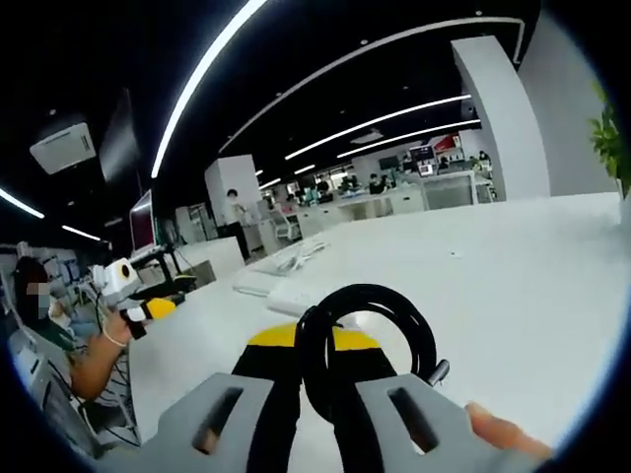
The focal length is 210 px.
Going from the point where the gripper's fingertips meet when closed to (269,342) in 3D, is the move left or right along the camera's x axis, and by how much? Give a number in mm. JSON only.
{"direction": "left", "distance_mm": 33}

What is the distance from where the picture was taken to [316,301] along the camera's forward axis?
0.348 m

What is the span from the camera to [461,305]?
0.245m

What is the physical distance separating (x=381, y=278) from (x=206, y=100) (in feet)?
10.973

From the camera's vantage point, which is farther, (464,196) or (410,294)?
(464,196)

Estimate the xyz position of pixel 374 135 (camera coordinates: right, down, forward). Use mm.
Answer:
(1577, -2620, 4806)

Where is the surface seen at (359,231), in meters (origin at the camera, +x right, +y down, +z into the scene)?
(0.205, -0.023, 0.915)

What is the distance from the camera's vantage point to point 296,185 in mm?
5386

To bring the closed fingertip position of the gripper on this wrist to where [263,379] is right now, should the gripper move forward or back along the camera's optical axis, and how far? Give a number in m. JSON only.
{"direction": "back", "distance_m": 0.065}

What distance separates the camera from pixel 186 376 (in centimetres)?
21.4

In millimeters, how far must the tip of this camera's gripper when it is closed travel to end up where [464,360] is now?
179

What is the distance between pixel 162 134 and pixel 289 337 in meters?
3.768

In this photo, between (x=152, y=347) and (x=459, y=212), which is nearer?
(x=152, y=347)

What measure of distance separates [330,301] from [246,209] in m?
4.791

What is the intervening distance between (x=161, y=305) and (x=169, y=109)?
3.183 meters

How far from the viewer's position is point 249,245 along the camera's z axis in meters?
4.545

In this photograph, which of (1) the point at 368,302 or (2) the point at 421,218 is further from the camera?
(2) the point at 421,218

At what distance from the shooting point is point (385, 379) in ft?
0.197

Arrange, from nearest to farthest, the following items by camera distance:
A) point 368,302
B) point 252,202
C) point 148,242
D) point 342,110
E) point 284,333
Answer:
1. point 284,333
2. point 368,302
3. point 148,242
4. point 342,110
5. point 252,202

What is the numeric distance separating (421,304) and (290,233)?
10.596ft

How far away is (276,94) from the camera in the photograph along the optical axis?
8.954 feet

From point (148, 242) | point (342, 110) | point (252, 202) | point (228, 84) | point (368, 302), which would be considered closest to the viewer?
point (368, 302)

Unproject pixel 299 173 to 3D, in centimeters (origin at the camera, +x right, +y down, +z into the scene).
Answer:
(-39.0, -171.3, 554.4)

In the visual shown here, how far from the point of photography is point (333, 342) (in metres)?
0.089

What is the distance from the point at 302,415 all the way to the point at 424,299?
25.4cm

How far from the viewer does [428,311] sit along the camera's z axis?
264 millimetres

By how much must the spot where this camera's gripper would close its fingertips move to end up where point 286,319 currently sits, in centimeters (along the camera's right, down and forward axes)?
(-6.2, 10.2, 24.1)
